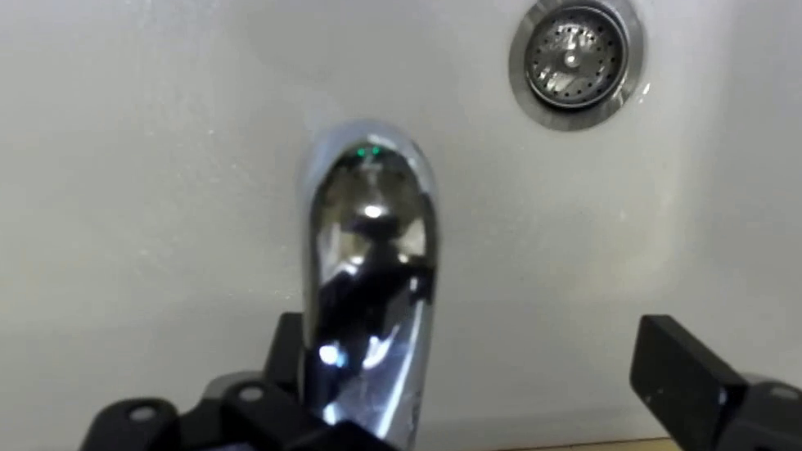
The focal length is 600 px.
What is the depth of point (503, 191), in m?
0.51
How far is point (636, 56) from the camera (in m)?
0.48
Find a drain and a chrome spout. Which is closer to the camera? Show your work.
Drain: at (577, 51), depth ≈ 47.8 cm
Chrome spout: at (362, 319), depth ≈ 14.6 cm
Depths: 14.6 < 47.8
Closer: chrome spout
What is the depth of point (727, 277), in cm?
48.7
